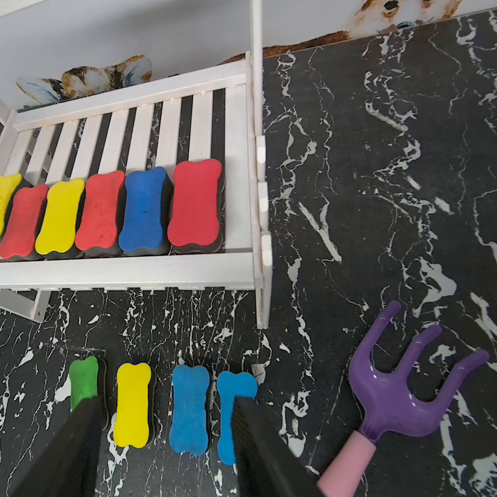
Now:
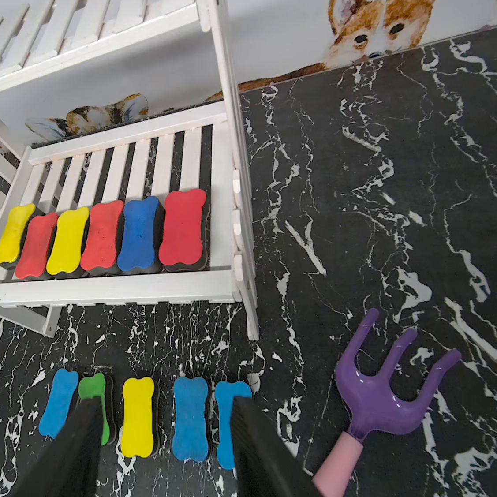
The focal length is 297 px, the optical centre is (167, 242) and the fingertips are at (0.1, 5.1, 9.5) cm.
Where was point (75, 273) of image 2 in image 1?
[69, 253]
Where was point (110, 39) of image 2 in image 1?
out of view
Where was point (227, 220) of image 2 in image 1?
[245, 196]
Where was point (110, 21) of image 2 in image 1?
out of view
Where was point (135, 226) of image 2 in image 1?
[139, 200]
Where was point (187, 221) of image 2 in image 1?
[200, 195]
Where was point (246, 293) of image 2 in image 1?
[264, 280]
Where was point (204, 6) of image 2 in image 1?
out of view
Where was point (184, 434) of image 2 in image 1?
[182, 425]
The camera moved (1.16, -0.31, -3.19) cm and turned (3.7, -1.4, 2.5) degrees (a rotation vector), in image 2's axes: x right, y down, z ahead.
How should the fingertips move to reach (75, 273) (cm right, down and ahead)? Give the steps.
Same point in image 1: (69, 253)
Lens distortion: small
Corrected for the turn = (69, 253) rotated by (-3.7, 1.4, -2.5) degrees = (78, 276)
Disparity in x = 78 - 75 = 3 px, too small to triangulate
Depth ~ 28.8 cm
Right of the camera ~ -8.9 cm
Down from the camera ~ 2.7 cm
Offset = (right, down, depth) - fingertips = (-8.9, 2.7, 28.8) - (0.1, 5.1, 9.5) = (-9.0, -2.4, 19.3) cm
Between the fingers? no
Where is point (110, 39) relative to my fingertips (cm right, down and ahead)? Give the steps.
Same point in image 1: out of view, so can't triangulate
Depth ~ 18.6 cm
Right of the camera ~ -3.6 cm
Down from the camera ~ -11.9 cm
Offset = (right, down, depth) - fingertips = (-3.6, -11.9, 18.6) - (0.1, 5.1, 9.5) = (-3.7, -17.0, 9.1) cm
Between the fingers? no
